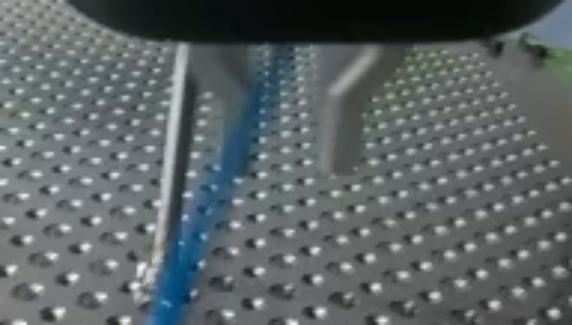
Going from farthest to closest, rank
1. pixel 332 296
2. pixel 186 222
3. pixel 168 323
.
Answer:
pixel 186 222 > pixel 332 296 > pixel 168 323

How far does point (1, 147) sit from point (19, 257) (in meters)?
0.091

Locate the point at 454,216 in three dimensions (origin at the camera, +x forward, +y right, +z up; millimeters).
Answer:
(375, 68, -22)

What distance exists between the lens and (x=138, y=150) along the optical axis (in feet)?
1.284

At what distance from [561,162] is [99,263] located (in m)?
0.250

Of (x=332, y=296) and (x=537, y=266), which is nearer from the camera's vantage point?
(x=332, y=296)

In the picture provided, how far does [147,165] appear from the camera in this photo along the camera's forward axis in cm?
37.5

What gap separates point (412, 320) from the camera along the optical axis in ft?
0.978

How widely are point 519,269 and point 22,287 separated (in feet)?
0.585

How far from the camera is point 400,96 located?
0.508 m

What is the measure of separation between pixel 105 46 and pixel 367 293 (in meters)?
0.272

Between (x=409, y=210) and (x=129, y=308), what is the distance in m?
0.140

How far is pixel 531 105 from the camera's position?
52.7 cm

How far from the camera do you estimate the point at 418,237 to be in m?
0.353

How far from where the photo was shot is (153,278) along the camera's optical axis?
11.46 inches

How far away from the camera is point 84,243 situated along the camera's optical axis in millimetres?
309

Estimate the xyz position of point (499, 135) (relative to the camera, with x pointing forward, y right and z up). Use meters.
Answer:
(0.472, 0.108, 0.014)

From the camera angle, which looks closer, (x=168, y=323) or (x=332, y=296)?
(x=168, y=323)

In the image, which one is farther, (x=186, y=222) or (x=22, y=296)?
(x=186, y=222)

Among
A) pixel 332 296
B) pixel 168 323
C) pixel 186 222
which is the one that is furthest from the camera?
pixel 186 222

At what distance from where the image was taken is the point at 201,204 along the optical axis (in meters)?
0.348

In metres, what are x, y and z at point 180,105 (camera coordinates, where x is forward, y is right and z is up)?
(0.271, -0.032, 0.017)

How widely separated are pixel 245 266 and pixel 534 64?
1.211 ft
